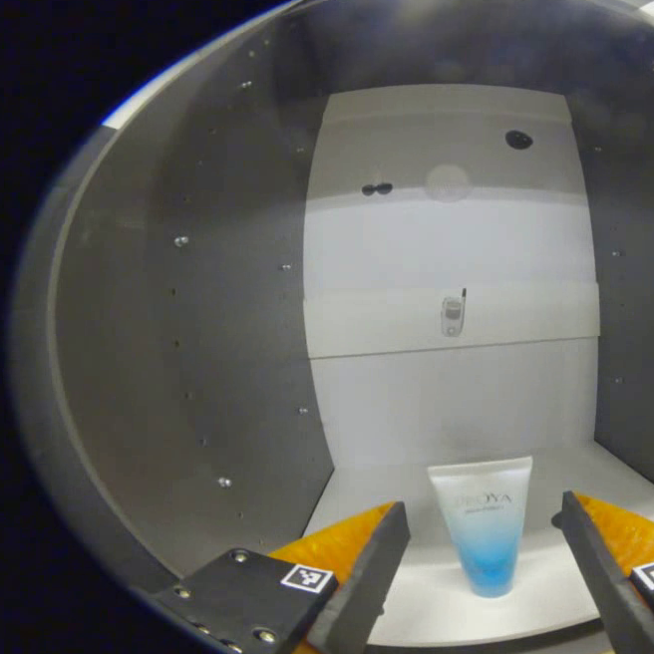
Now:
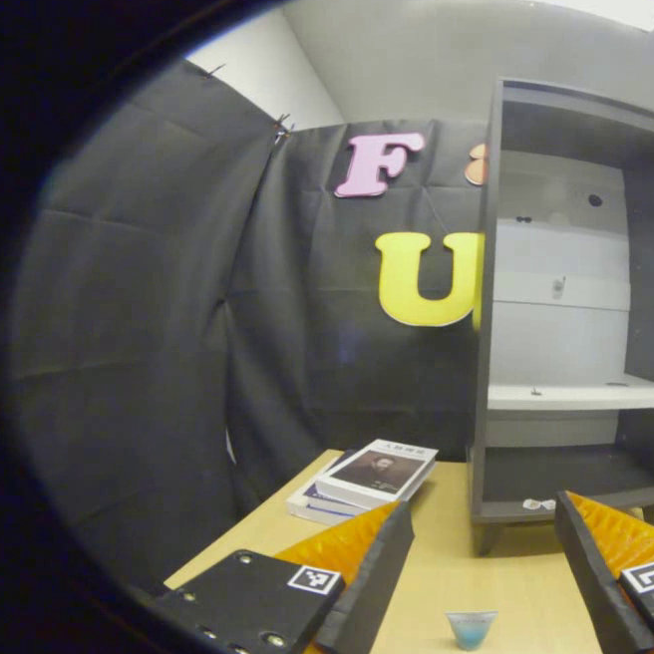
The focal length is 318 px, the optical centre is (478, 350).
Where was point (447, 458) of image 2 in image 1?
hidden
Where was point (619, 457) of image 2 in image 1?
hidden
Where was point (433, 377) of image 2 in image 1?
hidden
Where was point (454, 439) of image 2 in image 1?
hidden
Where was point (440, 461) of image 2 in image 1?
hidden
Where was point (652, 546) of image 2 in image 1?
on the gripper
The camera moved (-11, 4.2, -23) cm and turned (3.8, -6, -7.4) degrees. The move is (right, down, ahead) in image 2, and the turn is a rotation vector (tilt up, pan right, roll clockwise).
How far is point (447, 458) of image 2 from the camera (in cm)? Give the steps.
Match in image 1: hidden, so can't triangulate
Estimated depth: about 88.2 cm
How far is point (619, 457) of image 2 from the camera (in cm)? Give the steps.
Match in image 1: hidden, so can't triangulate
Estimated depth: about 58.1 cm
